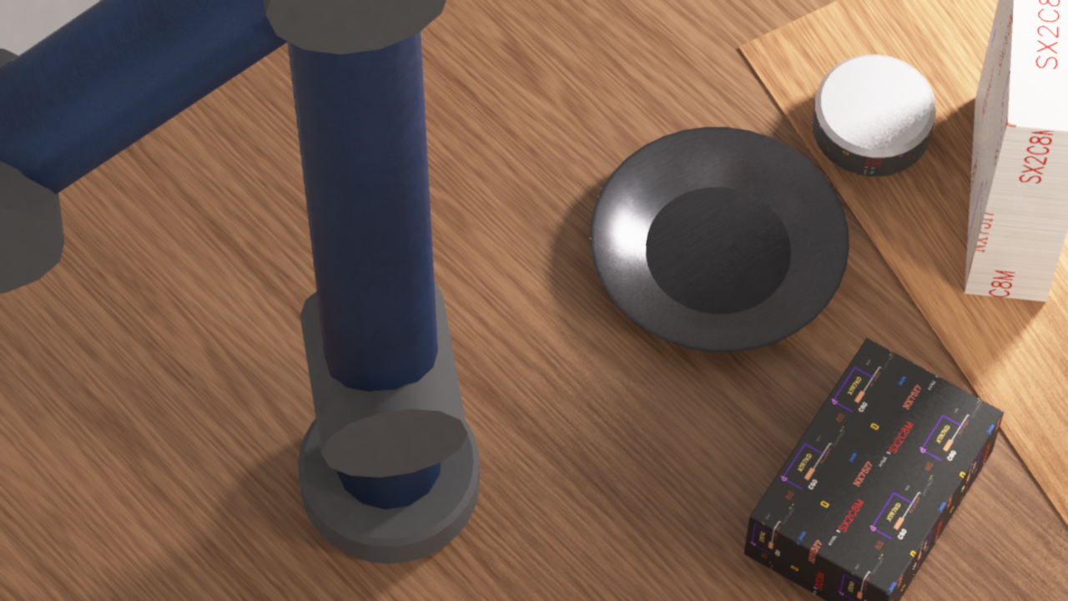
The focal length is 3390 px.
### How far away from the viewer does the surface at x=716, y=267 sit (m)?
~2.35 m

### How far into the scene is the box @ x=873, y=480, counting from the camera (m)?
~2.21 m

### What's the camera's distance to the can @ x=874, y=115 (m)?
~2.37 m

